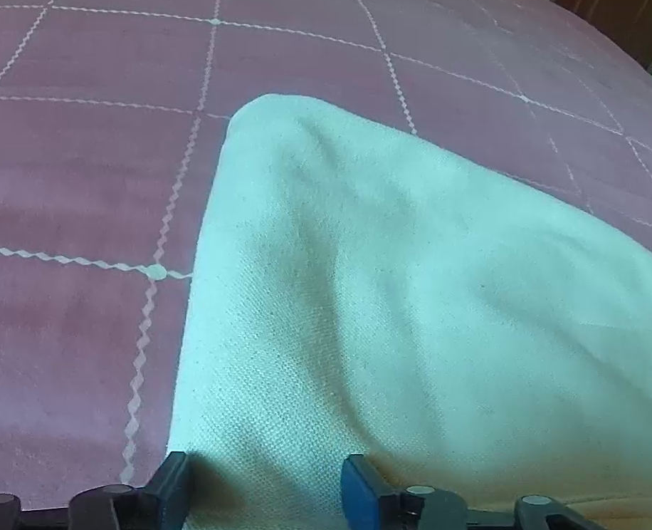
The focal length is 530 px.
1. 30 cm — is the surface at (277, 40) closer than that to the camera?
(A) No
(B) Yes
(A)
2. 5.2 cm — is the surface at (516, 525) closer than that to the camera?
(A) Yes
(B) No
(B)
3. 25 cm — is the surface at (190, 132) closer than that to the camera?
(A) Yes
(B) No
(B)
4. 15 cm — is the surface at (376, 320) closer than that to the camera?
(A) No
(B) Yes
(A)
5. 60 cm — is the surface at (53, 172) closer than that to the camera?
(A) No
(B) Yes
(B)
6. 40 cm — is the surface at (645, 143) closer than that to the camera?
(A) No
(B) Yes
(A)
